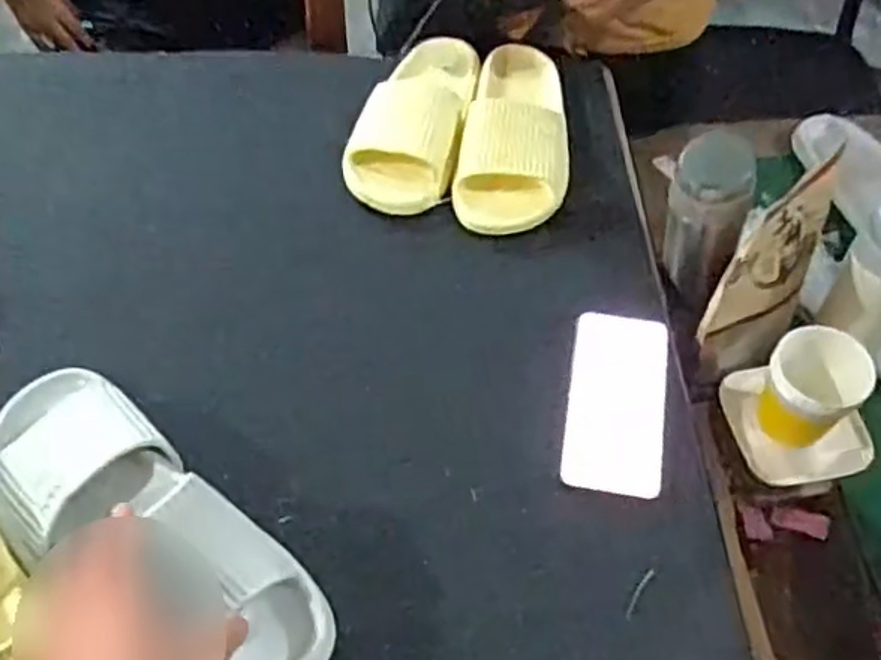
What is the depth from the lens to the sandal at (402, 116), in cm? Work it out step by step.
Edge pixels: (440, 37), (387, 215)
Actual size across the view ≈ 18.6 cm
Size in pixels = sqrt((440 - 387)^2 + (215 - 37)^2) = 186 px
Focal length ≈ 880 px
Depth = focal length * actual size / size in pixels = 880 * 18.6 / 186 = 88.0 cm
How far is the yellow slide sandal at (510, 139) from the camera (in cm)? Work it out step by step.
Edge pixels: (534, 47), (494, 236)
Actual size across the view ≈ 19.2 cm
Size in pixels = sqrt((534 - 494)^2 + (236 - 47)^2) = 193 px
Depth = focal length * actual size / size in pixels = 880 * 19.2 / 193 = 87.5 cm
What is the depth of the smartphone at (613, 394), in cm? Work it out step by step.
Edge pixels: (628, 317), (607, 493)
Actual size across the view ≈ 13.9 cm
Size in pixels = sqrt((628 - 607)^2 + (493 - 317)^2) = 177 px
Depth = focal length * actual size / size in pixels = 880 * 13.9 / 177 = 69.1 cm
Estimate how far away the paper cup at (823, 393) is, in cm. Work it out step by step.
Edge pixels: (810, 324), (810, 445)
Actual size across the view ≈ 9.6 cm
Size in pixels = 445 - 324 = 121 px
Depth = focal length * actual size / size in pixels = 880 * 9.6 / 121 = 69.8 cm
